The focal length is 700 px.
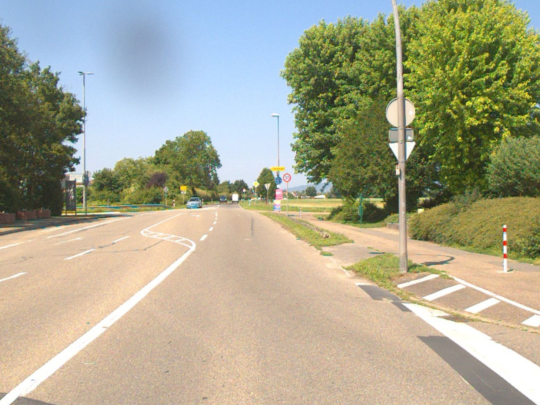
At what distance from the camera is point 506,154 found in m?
25.0

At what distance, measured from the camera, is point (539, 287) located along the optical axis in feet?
38.5

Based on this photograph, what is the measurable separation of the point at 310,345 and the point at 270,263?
29.7 ft

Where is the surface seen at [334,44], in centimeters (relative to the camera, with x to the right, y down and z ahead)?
(475, -1108, 5145)

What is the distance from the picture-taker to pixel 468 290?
461 inches

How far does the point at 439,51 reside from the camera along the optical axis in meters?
36.5

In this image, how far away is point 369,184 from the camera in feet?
137

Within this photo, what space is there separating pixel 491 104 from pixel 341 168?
10.2 meters

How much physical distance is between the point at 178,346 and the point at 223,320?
1559 mm

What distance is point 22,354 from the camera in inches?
265

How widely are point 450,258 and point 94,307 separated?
1016cm

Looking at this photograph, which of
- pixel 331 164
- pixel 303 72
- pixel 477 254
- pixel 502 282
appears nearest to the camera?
pixel 502 282

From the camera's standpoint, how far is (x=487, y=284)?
1214 centimetres

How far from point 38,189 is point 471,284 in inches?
1825

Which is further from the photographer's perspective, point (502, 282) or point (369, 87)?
point (369, 87)

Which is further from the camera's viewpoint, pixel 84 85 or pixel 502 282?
pixel 84 85

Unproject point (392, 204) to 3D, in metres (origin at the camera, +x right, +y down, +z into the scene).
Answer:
(7.46, 0.08, 42.80)

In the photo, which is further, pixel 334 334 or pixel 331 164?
pixel 331 164

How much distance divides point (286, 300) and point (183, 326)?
2586mm

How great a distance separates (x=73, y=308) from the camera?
9.68 m

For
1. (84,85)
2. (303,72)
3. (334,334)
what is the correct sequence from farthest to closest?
(84,85)
(303,72)
(334,334)

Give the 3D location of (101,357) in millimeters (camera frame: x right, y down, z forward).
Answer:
(-1617, 1423, 6758)

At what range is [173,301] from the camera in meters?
10.3
